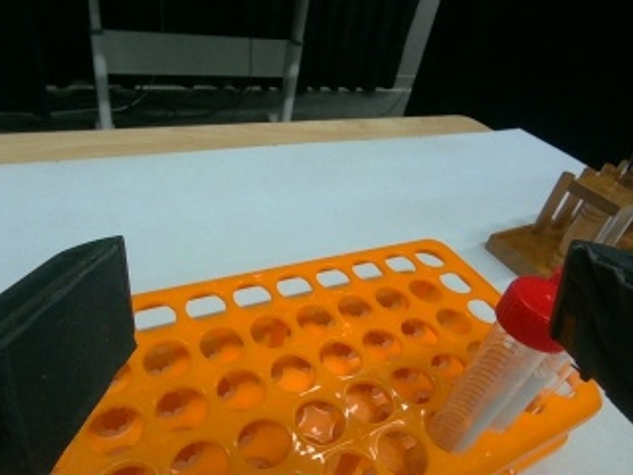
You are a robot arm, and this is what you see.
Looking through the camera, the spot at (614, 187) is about thirty centimetres away.
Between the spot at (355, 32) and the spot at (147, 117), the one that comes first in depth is the spot at (147, 117).
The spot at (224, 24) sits one hundred ninety-three centimetres from the camera.
